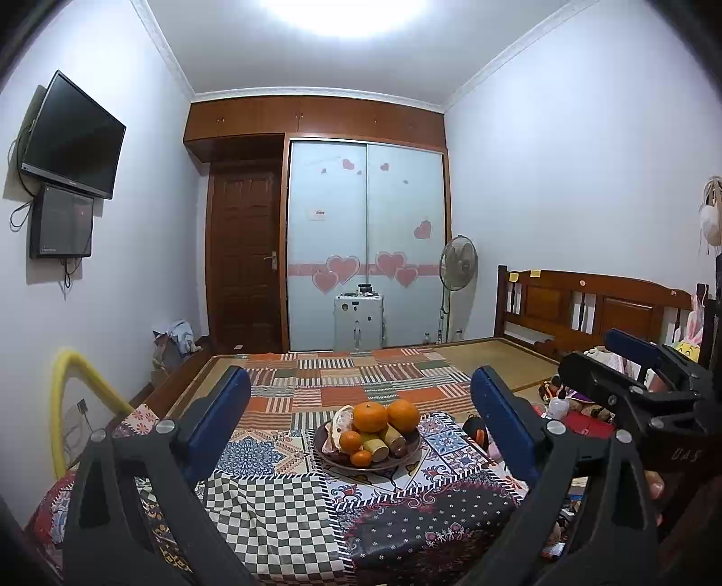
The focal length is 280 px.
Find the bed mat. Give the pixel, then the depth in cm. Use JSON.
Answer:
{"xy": [361, 379], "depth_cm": 122.0}

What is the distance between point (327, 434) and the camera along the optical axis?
1.549 ft

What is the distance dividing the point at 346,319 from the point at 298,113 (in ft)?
6.253

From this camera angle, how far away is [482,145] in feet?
6.198

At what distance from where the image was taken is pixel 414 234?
8.130 ft

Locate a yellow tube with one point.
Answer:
[57, 398]

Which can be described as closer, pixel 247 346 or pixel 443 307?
pixel 443 307

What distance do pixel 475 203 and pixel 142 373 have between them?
286.1cm

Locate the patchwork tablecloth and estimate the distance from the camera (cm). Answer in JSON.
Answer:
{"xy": [271, 510], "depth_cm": 28.5}

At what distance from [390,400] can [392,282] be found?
1554mm

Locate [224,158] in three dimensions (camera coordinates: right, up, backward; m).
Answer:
(-1.512, 1.445, -2.525)

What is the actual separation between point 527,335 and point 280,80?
287.7cm

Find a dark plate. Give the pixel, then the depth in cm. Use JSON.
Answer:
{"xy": [413, 451], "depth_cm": 41.0}

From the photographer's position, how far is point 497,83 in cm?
151.6

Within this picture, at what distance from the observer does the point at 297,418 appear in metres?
0.861

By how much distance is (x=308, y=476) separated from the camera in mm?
373

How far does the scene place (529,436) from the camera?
2.64 inches

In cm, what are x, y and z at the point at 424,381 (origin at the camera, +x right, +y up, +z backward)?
(28.0, -40.8, -117.5)

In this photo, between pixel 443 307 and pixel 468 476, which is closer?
pixel 468 476

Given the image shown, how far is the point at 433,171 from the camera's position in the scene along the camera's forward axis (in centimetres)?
246.7

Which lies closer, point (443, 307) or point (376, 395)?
point (376, 395)
